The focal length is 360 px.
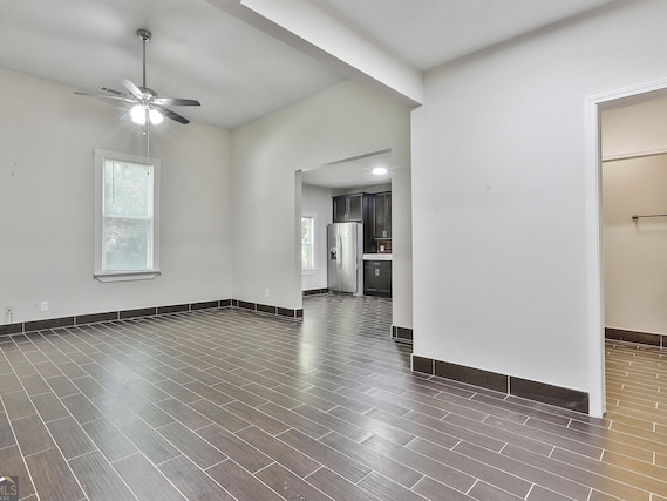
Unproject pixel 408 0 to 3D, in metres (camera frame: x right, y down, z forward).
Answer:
(0.46, -1.55, 2.25)

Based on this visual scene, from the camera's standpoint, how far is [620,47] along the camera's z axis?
231 centimetres

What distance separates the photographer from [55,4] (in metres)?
2.96

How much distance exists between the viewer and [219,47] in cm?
365

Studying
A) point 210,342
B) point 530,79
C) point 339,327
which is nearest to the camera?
point 530,79

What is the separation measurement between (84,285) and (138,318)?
88 cm

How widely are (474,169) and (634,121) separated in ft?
7.50

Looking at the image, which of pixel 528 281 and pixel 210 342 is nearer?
pixel 528 281

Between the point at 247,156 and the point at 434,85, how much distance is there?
3.83 m

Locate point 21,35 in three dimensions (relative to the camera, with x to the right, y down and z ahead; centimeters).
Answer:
(-311, -213, 345)

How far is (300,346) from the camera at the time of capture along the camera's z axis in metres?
3.90

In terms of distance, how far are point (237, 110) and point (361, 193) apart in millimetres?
4023

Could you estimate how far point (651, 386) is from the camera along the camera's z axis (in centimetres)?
286

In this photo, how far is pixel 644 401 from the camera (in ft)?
8.49

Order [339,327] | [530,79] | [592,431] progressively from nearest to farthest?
1. [592,431]
2. [530,79]
3. [339,327]

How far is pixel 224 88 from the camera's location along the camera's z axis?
4.67 m

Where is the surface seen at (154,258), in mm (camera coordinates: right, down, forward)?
(-2786, 128, 5453)

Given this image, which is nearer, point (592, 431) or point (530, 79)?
point (592, 431)

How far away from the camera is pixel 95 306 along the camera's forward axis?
4855 millimetres

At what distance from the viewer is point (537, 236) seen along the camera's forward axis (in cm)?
259

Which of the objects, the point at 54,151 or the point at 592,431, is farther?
the point at 54,151

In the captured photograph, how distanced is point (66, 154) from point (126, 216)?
1.06 meters

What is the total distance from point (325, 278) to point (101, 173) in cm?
541
